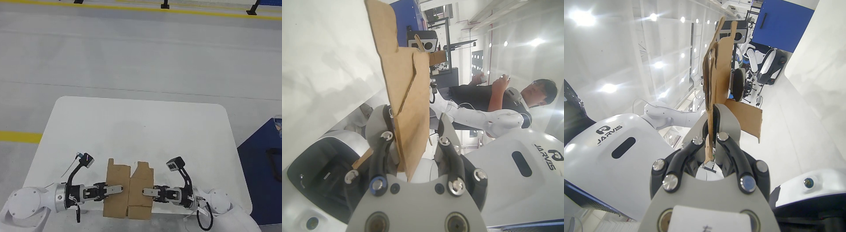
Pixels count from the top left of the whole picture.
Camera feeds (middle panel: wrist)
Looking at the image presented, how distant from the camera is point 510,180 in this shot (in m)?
0.240

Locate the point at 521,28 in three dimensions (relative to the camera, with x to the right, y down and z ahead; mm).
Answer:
(4431, -3786, 3976)

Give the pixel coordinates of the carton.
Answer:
(409, 88)

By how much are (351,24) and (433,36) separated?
1.067 feet

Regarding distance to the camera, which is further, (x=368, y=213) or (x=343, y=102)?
(x=343, y=102)

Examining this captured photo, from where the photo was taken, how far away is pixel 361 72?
0.373m

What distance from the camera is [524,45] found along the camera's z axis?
4014 millimetres

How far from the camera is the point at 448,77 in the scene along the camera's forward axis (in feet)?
8.132

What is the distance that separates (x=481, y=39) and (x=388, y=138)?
8.430m

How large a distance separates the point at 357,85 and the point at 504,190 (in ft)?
1.692

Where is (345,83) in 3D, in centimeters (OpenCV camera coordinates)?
(-21.9, -9.8, 30.6)

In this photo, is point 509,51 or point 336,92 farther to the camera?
point 509,51

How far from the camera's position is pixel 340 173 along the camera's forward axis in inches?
24.32

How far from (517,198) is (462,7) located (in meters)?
7.893

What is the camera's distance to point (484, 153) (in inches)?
13.29

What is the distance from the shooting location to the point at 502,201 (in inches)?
8.91

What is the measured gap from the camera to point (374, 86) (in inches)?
17.46

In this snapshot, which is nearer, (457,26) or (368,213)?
(368,213)
